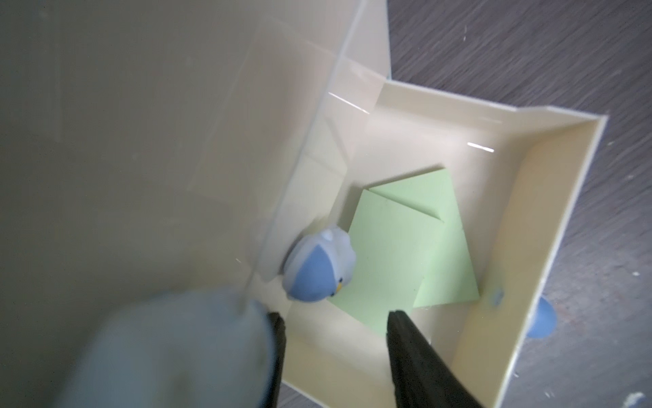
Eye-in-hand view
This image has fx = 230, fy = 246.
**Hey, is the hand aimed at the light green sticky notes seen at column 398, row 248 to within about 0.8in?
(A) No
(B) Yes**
(A) No

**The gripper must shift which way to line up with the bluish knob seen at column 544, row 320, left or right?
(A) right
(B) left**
(A) right

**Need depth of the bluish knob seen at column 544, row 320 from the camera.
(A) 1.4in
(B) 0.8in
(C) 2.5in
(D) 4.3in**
(D) 4.3in

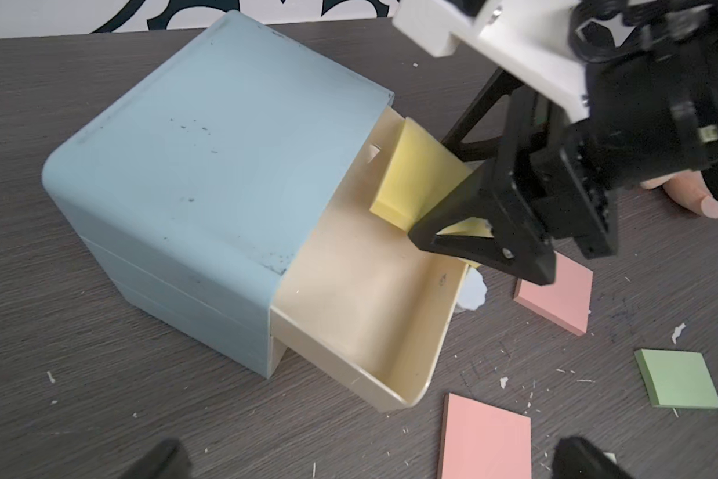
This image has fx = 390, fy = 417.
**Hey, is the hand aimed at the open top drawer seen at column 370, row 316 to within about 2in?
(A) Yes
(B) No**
(B) No

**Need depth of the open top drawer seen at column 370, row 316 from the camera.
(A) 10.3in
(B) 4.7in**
(A) 10.3in

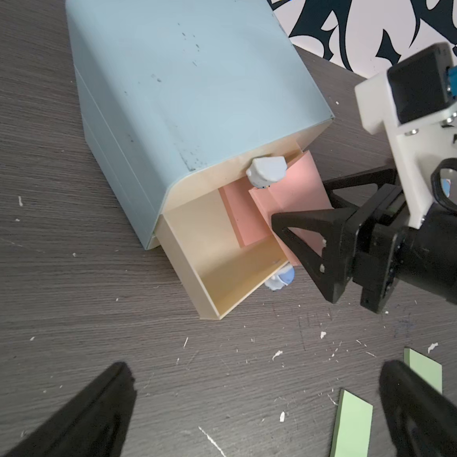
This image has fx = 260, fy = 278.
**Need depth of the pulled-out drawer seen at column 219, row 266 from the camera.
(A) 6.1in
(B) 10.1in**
(B) 10.1in

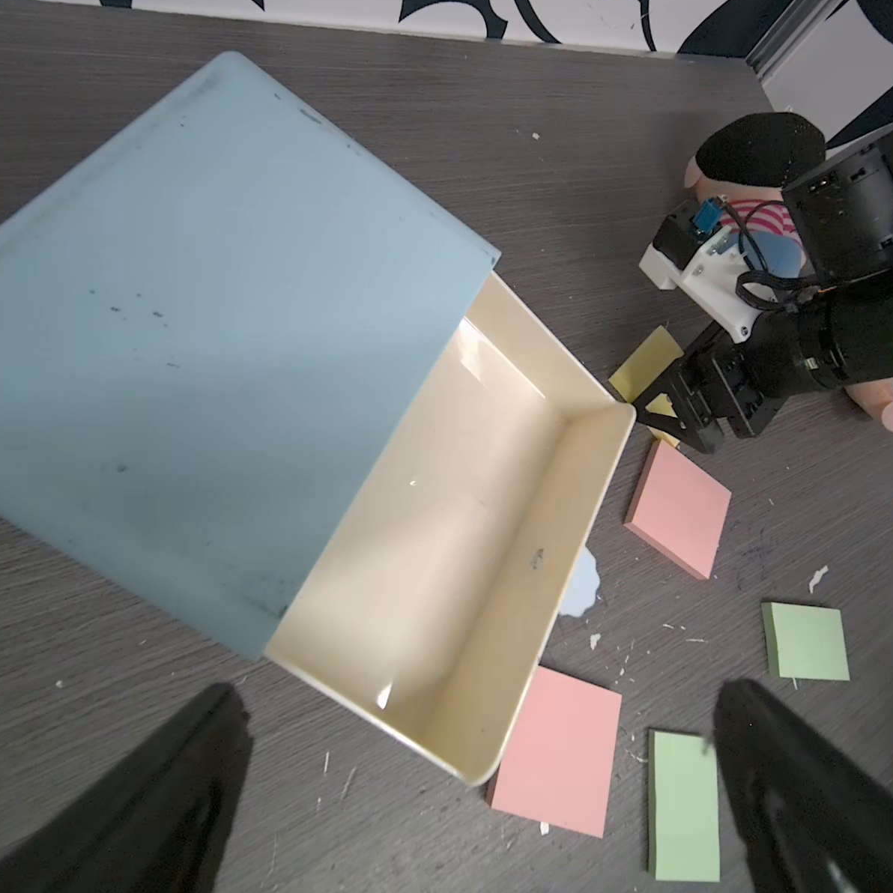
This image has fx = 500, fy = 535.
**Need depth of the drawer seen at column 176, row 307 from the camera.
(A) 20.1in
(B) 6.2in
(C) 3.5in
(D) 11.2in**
(B) 6.2in

